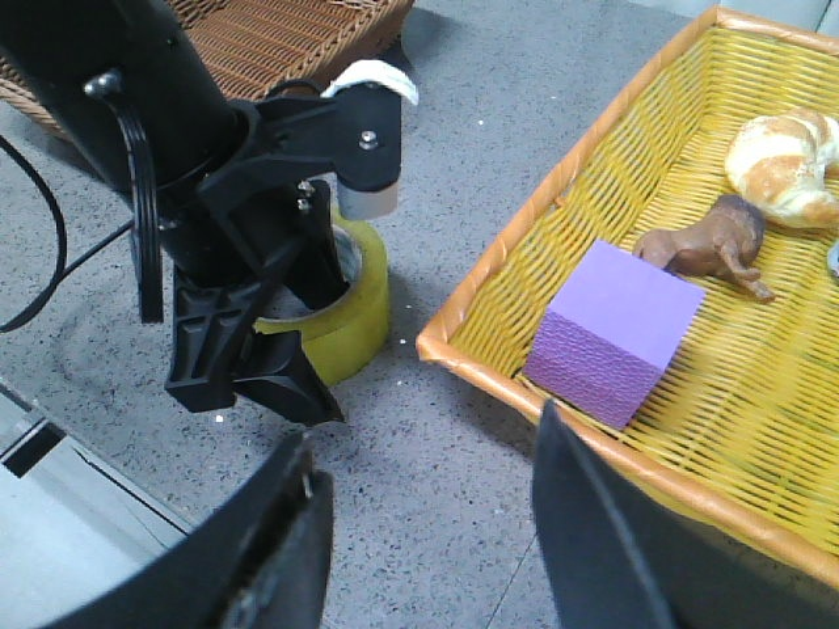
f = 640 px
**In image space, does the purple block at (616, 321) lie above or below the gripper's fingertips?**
Above.

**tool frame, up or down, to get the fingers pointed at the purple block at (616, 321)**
Down.

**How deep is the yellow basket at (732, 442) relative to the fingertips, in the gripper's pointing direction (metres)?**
0.193 m.

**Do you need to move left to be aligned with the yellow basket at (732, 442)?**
No.

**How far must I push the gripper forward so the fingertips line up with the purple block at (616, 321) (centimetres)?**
18.6 cm.

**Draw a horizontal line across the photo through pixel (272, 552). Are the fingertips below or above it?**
Above.

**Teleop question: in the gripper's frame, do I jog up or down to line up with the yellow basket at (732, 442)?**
Down.

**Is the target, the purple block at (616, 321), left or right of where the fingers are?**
Right.

